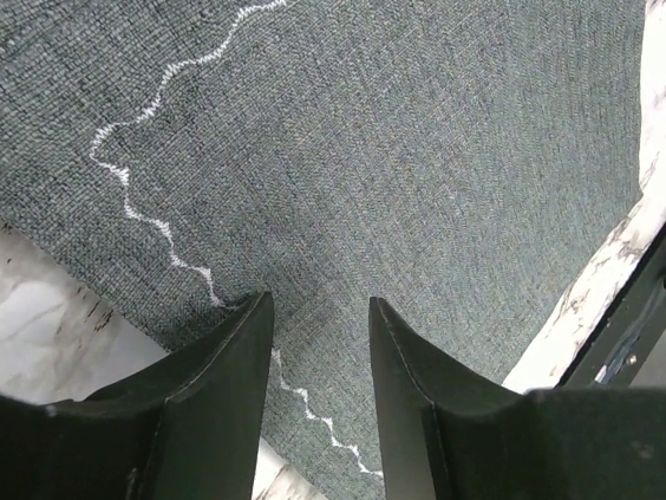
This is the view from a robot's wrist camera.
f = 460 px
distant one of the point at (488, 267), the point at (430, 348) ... the point at (488, 267)
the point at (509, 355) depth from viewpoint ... 262 mm
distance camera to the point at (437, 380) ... 80 mm
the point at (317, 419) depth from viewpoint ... 182 mm
